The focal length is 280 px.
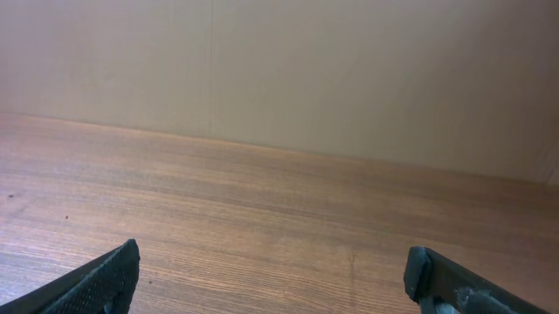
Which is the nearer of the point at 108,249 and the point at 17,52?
the point at 108,249

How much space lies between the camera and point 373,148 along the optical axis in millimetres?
622

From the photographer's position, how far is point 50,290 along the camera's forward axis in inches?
2.45

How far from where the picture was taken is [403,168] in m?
0.603

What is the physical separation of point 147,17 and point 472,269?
69.1 cm

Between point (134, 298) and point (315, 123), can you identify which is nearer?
point (134, 298)

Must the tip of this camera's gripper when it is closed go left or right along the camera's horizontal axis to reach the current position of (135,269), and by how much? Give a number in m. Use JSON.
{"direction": "left", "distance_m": 0.047}

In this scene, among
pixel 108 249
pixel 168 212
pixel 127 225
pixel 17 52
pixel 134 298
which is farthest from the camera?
pixel 17 52

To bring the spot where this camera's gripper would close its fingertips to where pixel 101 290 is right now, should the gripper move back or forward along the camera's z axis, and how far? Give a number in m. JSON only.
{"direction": "back", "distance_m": 0.020}

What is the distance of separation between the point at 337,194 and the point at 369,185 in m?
0.078

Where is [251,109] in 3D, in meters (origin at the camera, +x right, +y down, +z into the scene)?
(-0.055, -0.102, 0.616)

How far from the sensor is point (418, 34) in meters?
0.518

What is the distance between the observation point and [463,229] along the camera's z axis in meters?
0.429

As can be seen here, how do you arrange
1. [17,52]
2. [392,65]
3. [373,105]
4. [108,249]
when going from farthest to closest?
[17,52] > [373,105] > [392,65] > [108,249]

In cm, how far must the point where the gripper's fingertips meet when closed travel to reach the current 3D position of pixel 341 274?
27.0

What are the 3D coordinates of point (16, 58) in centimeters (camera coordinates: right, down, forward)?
(-58.4, -22.2, 63.0)

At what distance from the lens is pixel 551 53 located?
0.505 meters

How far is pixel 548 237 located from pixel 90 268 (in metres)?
0.597

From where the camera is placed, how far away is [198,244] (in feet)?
1.156

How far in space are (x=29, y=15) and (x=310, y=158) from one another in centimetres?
66.3

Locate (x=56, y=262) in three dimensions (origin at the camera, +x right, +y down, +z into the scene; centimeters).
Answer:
(-24.2, 11.7, 30.7)

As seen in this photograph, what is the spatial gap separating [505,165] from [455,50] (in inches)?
11.02

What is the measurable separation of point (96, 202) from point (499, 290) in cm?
46.4

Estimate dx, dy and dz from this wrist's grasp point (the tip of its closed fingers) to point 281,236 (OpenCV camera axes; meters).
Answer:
(0.007, 0.073, 0.285)

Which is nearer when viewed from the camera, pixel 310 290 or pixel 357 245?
pixel 310 290

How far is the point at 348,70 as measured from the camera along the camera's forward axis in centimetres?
55.9

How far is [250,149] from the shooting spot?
0.619m
